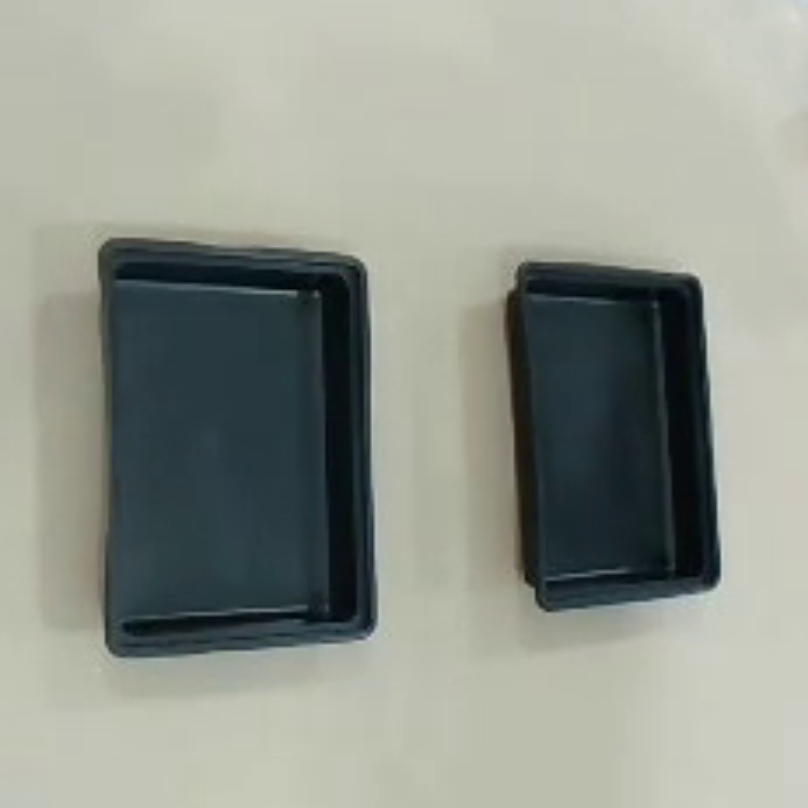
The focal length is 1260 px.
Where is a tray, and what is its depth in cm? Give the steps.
Position in the image: (239, 540)
Edges: (111, 449), (370, 446)
Apparent size = √((370 − 111)² + (449 − 446)²) = 259 px
Real size ≈ 12.7 cm
Depth = focal length × real size ÷ apparent size = 1260 × 12.7 ÷ 259 = 61.8 cm
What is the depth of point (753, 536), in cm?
78.5
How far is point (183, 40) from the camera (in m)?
0.598
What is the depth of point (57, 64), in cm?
56.8
